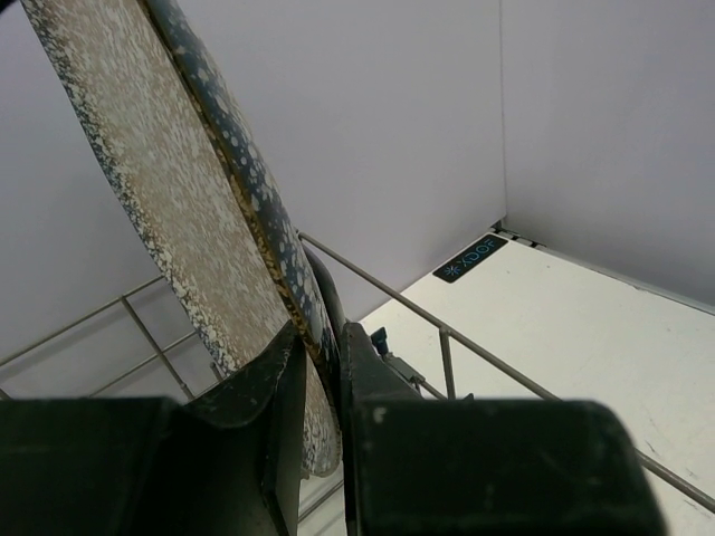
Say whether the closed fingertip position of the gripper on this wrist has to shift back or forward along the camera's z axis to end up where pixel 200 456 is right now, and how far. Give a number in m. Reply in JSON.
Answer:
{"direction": "back", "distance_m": 0.111}

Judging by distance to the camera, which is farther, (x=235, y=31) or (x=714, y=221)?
(x=714, y=221)

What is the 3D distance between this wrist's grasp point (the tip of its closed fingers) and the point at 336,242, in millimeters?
326

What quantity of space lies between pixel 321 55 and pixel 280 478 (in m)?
0.385

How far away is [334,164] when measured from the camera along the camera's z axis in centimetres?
43.2

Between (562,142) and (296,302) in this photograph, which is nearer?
(296,302)

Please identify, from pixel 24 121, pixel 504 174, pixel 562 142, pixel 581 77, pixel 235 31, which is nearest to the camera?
pixel 24 121

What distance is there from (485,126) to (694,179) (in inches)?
8.57

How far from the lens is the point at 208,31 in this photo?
0.321m

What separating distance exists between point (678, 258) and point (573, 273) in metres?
0.105

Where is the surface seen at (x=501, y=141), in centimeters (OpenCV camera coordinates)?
(19.2, -16.6, 55.2)

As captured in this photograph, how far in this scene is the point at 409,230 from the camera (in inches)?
20.69

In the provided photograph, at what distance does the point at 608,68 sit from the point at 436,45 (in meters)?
0.169

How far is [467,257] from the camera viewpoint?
0.548 meters

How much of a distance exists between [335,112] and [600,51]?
26.6 cm

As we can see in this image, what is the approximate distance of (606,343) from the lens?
1.320 ft

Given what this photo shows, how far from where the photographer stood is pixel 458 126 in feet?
1.649

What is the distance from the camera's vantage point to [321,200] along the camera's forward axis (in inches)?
17.29

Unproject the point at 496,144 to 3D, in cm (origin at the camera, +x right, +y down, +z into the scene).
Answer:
(18.6, -16.1, 55.0)

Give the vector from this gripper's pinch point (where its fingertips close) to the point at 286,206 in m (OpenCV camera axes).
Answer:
(-0.054, -0.080, 0.270)

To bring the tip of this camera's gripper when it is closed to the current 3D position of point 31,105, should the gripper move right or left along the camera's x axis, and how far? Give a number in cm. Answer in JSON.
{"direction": "left", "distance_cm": 20.1}

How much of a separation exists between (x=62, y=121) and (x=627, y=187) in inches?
20.66

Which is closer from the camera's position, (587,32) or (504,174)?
(587,32)

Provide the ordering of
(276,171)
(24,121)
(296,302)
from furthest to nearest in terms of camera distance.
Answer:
(276,171) → (24,121) → (296,302)

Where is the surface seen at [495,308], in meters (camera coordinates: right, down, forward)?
(0.157, 0.039, 0.469)

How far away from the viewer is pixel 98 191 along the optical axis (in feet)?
1.063

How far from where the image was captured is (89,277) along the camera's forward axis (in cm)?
34.5
